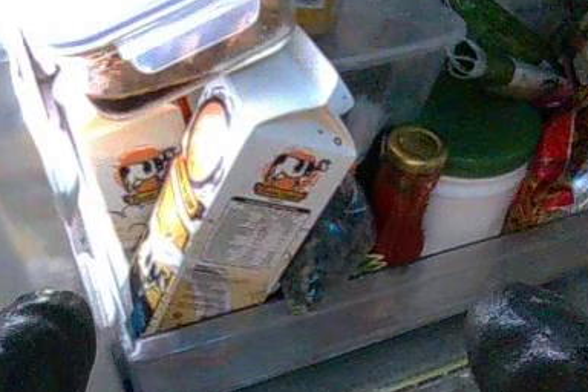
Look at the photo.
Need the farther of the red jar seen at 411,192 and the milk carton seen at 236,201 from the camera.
red jar
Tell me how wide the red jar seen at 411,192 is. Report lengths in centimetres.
3.8
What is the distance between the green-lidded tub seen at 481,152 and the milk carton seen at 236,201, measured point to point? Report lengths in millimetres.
177
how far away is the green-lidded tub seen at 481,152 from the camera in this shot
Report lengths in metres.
0.404
